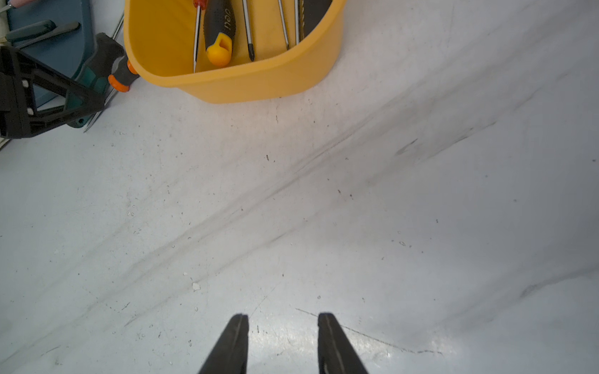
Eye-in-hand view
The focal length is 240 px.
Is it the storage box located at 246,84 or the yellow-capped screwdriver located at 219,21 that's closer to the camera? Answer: the storage box
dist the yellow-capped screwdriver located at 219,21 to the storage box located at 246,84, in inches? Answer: 3.0 inches
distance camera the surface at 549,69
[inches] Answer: 6.4 inches
